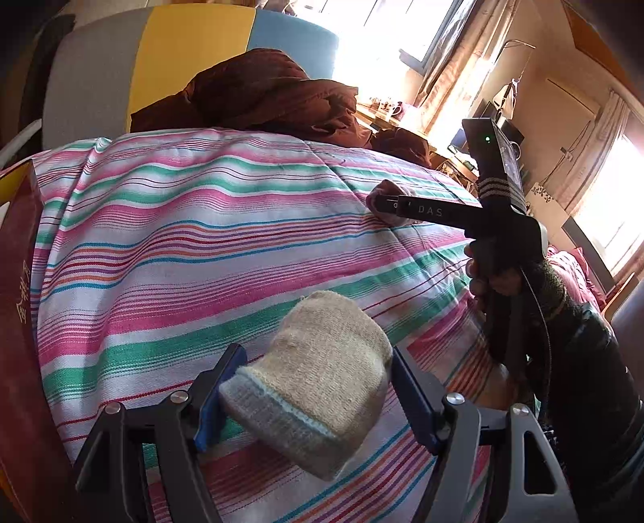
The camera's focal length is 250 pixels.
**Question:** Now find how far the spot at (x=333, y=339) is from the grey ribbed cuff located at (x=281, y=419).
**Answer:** A straight line from the grey ribbed cuff located at (x=281, y=419) to the spot at (x=333, y=339) would be 0.036 m long.

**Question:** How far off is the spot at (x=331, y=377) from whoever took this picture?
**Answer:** Measured from the camera, the spot at (x=331, y=377) is 0.080 m away.

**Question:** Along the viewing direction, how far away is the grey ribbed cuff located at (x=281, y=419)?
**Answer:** Seen from the camera, the grey ribbed cuff located at (x=281, y=419) lies at a depth of 0.066 m.

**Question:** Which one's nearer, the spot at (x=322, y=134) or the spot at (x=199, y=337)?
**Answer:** Measured from the camera, the closer of the spot at (x=322, y=134) and the spot at (x=199, y=337) is the spot at (x=199, y=337).

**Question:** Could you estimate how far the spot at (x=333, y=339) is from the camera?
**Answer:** Looking through the camera, the spot at (x=333, y=339) is about 0.091 m away.

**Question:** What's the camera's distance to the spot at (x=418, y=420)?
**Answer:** From the viewpoint of this photo, the spot at (x=418, y=420) is 0.070 m away.

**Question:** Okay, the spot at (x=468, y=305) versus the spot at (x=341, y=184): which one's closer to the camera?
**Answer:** Between the spot at (x=468, y=305) and the spot at (x=341, y=184), the one that comes first in depth is the spot at (x=468, y=305).

